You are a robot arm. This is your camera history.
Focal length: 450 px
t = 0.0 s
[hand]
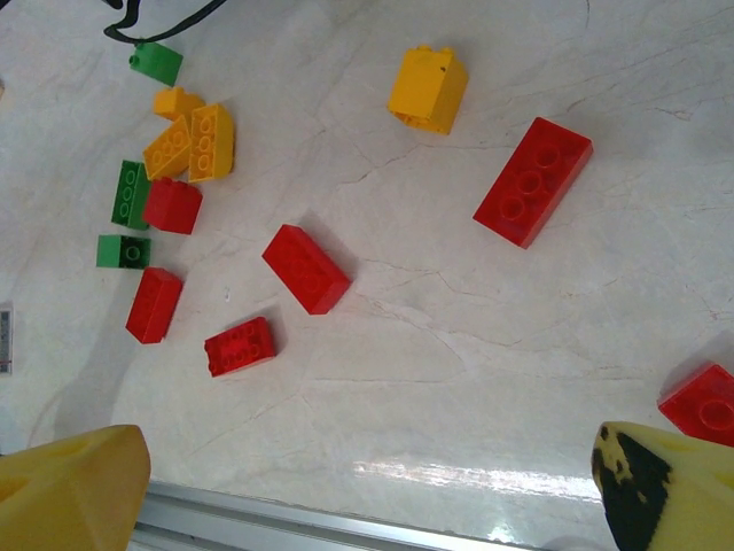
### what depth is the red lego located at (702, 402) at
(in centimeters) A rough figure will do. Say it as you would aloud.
Twenty centimetres.

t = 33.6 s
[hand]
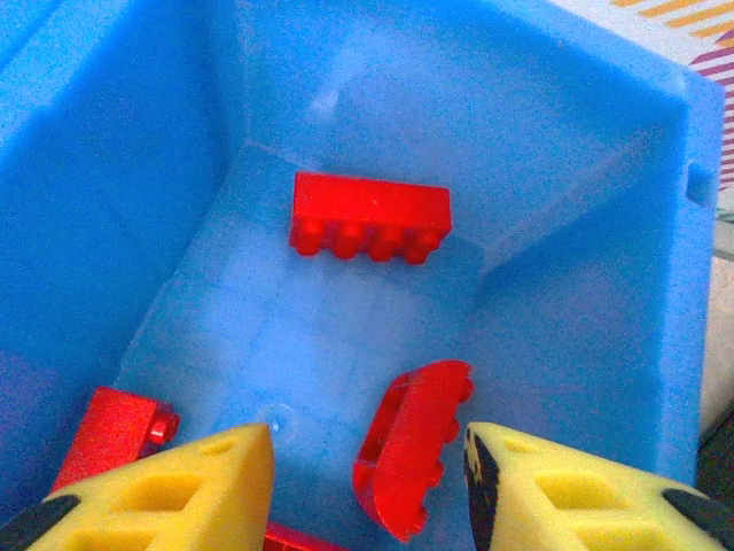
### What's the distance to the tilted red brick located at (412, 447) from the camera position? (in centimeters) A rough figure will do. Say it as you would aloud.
Fifteen centimetres.

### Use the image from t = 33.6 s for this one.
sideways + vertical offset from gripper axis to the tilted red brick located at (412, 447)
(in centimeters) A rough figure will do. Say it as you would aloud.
Right by two centimetres; down by five centimetres.

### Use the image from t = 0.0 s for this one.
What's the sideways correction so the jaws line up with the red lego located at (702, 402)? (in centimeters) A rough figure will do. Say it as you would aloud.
Right by fifteen centimetres.

